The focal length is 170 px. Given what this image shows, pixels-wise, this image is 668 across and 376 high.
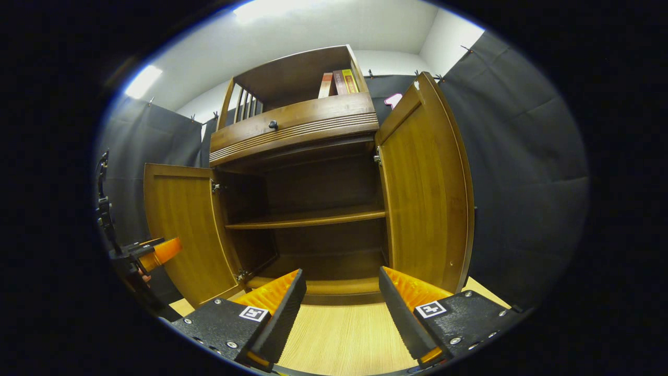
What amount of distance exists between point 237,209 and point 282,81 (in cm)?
78.4

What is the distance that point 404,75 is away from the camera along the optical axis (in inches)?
35.77

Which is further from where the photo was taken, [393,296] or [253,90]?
[253,90]

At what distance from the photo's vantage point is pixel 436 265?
0.177 m

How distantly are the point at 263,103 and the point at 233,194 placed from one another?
2.444ft

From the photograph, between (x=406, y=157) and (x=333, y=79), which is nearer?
(x=406, y=157)

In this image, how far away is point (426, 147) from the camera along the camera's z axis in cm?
18.2

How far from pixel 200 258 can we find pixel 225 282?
147 millimetres

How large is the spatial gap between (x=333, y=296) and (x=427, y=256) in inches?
20.42

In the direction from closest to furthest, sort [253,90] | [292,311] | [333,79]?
[292,311], [333,79], [253,90]

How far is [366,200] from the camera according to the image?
803 millimetres

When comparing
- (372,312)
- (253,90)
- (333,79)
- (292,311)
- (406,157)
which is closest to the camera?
(292,311)

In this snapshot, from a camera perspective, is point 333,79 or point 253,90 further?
point 253,90

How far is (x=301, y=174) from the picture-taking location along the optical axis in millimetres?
847

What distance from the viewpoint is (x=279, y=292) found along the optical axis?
10.4 centimetres

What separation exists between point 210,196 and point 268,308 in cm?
53.6

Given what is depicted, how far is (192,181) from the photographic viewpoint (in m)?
0.378

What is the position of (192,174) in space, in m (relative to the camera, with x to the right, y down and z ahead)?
(-0.447, -0.062, 0.380)

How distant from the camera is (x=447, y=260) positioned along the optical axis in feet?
0.494

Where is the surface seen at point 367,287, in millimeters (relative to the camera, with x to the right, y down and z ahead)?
(107, 358, 463)

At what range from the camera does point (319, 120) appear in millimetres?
415

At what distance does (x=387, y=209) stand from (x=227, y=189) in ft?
1.860

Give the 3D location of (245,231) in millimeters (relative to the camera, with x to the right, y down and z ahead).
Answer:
(-381, 188, 620)
